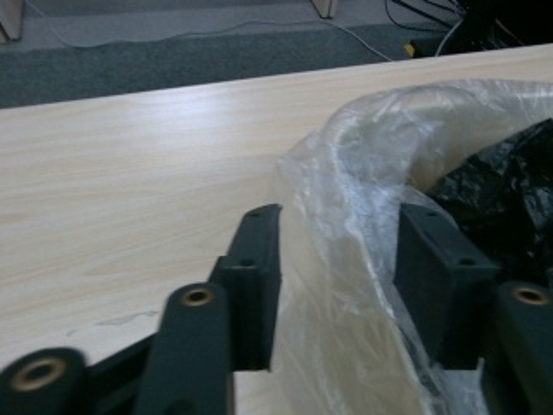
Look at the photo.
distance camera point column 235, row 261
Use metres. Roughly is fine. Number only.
0.08
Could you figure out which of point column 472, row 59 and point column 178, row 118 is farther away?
point column 472, row 59
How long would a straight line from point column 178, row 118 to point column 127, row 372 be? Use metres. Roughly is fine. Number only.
0.30
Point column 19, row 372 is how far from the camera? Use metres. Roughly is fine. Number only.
0.06
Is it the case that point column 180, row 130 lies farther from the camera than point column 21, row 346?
yes
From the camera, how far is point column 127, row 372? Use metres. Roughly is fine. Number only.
0.07
